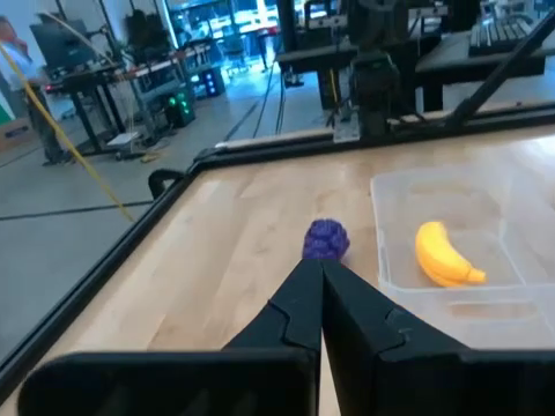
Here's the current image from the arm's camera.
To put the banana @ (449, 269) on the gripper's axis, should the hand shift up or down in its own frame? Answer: Down.
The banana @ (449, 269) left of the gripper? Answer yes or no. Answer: No.
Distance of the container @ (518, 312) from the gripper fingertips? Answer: 27.2 cm.
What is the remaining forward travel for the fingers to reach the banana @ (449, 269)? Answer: 19.4 cm.
